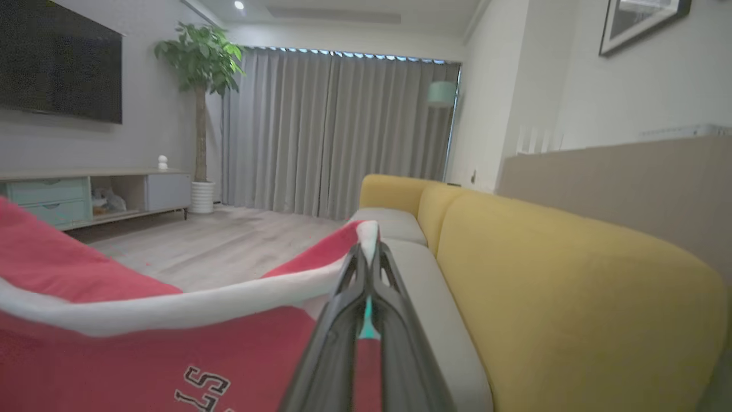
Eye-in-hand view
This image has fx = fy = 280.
pixel of the potted tree: (199, 63)
the spot at (666, 342) depth: 43 centimeters
the sofa near (572, 274)–the spot at (273, 145) distance: 373 centimeters
pixel of the low media cabinet: (98, 191)
range to the flat screen: 171 centimeters
